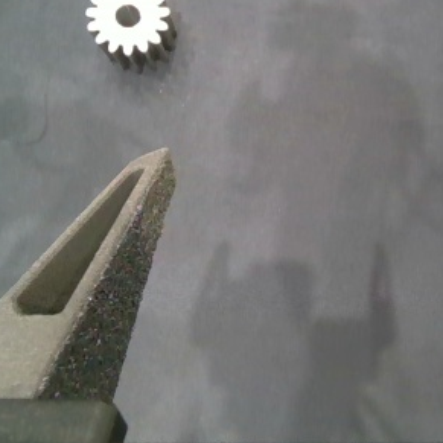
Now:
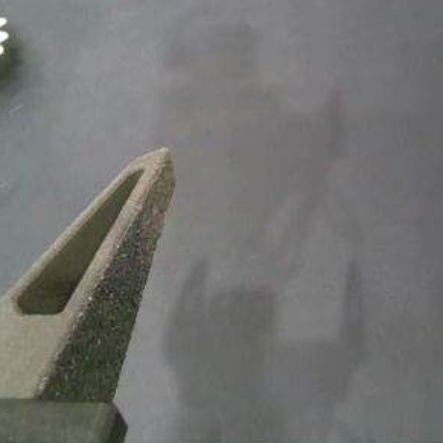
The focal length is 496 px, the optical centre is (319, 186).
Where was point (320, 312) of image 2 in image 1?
[398, 358]
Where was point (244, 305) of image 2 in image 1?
[326, 331]
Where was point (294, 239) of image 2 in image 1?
[389, 279]
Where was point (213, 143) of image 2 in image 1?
[333, 166]
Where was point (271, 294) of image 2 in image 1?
[355, 328]
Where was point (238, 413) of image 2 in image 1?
[296, 434]
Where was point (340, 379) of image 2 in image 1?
[401, 430]
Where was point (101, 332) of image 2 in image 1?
on the gripper
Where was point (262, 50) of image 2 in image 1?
[401, 83]
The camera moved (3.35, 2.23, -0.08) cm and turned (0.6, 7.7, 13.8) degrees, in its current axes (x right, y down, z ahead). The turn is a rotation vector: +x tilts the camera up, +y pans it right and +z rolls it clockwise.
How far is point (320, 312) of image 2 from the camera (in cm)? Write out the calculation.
Match in image 1: (398, 358)
Lens distortion: small
Without the rotation = (398, 358) rotated by (-0.6, -7.7, -13.8) degrees = (370, 345)
Shift in x = 370 - 320 = 50 px
Pixels from centre = 370 - 319 = 51 px
Depth = (focal length · move right - pixels from centre · move ahead) / shift = (496 · 3.35 - 51 · (-0.08)) / 50 = (1661.6 - (-4.08)) / 50 = 1665.68 / 50 = 33.3 cm
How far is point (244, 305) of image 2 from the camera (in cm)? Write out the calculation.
Match in image 1: (326, 331)
Lens distortion: small
Without the rotation = (326, 331) rotated by (-0.6, -7.7, -13.8) degrees = (295, 339)
Shift in x = 295 - 244 = 51 px
Pixels from centre = 295 - 319 = -24 px
Depth = (focal length · move right - pixels from centre · move ahead) / shift = (496 · 3.35 - (-24) · (-0.08)) / 51 = (1661.6 - 1.92) / 51 = 1659.68 / 51 = 32.5 cm
